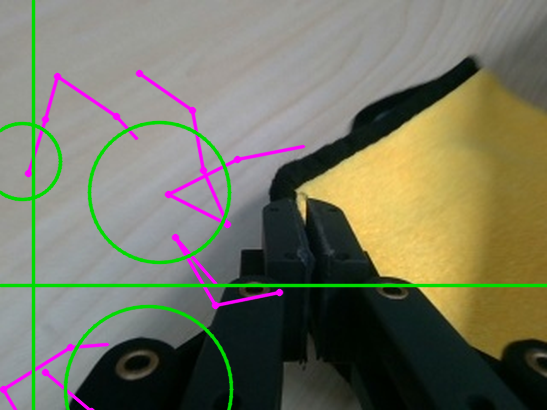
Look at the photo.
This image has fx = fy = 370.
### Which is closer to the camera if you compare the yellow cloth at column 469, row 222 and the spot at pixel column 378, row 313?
The spot at pixel column 378, row 313.

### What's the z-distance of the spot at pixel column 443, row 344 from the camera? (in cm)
Approximately 5.7 cm.

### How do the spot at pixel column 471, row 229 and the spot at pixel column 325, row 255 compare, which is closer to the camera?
The spot at pixel column 325, row 255.

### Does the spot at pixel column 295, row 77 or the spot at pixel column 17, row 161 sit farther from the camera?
The spot at pixel column 295, row 77.

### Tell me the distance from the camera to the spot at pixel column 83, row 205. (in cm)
Approximately 15.4 cm.

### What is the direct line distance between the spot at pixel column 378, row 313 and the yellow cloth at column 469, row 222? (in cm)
Approximately 12.6 cm.

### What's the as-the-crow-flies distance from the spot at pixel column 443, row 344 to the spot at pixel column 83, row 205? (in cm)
Approximately 14.5 cm.

